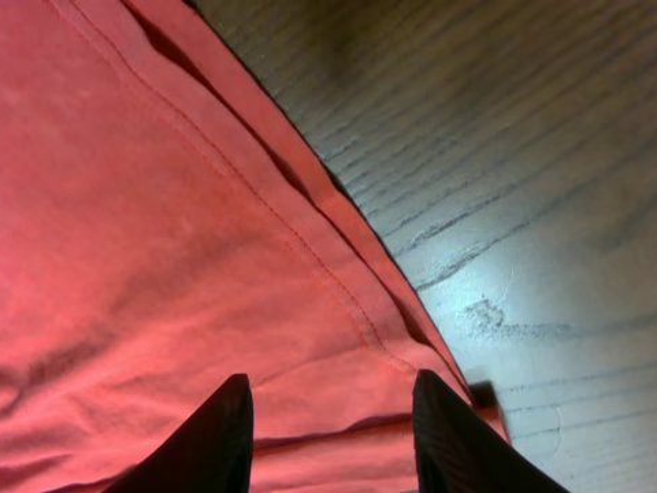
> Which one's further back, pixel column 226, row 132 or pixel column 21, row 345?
pixel column 21, row 345
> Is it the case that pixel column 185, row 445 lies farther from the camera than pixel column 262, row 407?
no
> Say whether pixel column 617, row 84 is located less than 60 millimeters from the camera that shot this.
no
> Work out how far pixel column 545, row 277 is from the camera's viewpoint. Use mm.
roughly 158 millimeters
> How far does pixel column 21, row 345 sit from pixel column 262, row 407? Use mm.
roughly 118 millimeters
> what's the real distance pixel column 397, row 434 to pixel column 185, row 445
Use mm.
roughly 167 millimeters
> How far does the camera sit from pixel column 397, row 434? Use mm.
roughly 210 millimeters
